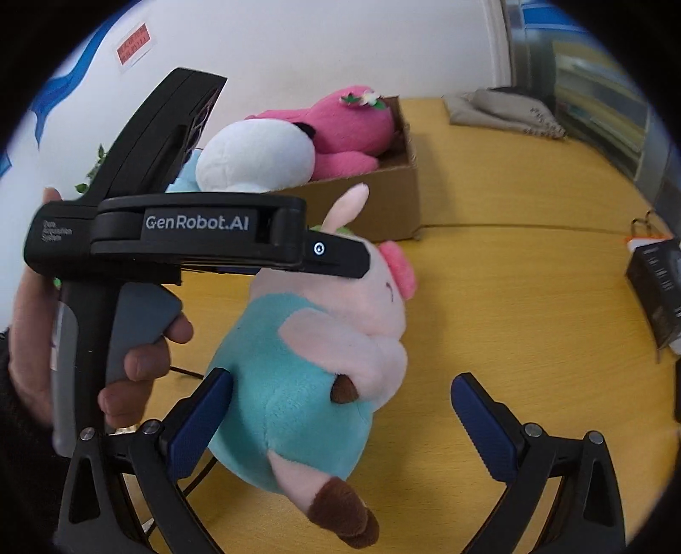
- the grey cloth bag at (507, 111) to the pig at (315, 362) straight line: 69.4 cm
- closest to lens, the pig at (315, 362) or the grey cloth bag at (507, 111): the pig
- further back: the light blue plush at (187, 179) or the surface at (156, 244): the light blue plush at (187, 179)
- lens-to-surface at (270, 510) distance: 13.1 cm
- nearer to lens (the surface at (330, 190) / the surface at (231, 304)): the surface at (330, 190)
